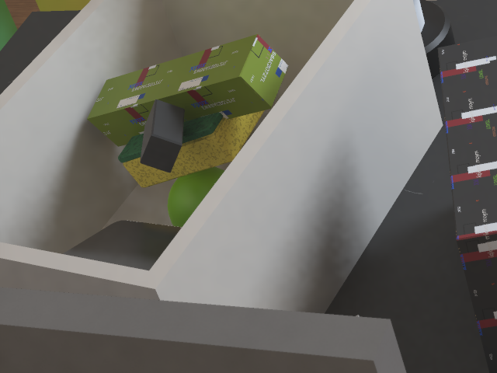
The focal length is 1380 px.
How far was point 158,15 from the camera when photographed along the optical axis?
124.0 centimetres

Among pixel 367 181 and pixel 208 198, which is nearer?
pixel 208 198

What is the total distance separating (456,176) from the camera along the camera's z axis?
2.955 ft

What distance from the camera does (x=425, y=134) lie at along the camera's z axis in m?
1.164

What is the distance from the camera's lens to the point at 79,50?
45.43 inches

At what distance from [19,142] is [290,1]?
25.7cm

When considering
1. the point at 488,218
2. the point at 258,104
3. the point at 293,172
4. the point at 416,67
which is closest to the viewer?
the point at 488,218

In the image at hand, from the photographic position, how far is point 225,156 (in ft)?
3.564

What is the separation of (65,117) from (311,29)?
22.1cm

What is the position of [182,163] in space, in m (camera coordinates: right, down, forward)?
(-0.053, -0.019, 1.113)

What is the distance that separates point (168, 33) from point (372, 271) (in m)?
0.322

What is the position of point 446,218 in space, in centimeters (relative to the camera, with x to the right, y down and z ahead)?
(15.7, 2.6, 109.8)

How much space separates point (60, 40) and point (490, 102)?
0.378 m

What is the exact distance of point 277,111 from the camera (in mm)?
975

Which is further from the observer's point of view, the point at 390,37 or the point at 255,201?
the point at 390,37

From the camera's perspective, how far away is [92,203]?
119.2 centimetres

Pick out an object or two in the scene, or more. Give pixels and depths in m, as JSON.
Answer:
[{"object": "block", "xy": [162, 136], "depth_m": 1.041}]

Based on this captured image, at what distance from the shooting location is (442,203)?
1.113m
